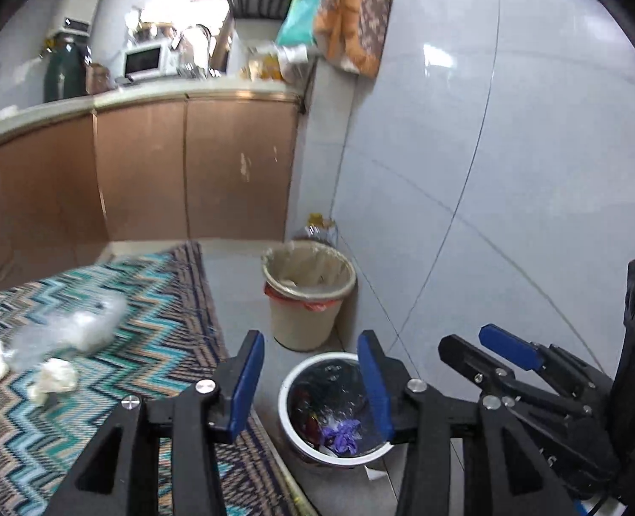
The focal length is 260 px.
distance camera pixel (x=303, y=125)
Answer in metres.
0.854
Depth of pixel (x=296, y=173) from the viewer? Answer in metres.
0.993
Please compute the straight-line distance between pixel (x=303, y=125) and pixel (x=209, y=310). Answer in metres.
0.775
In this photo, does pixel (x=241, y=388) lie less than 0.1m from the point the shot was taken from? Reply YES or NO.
YES
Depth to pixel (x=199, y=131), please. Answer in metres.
0.863
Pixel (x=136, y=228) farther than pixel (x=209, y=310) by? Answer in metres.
0.698
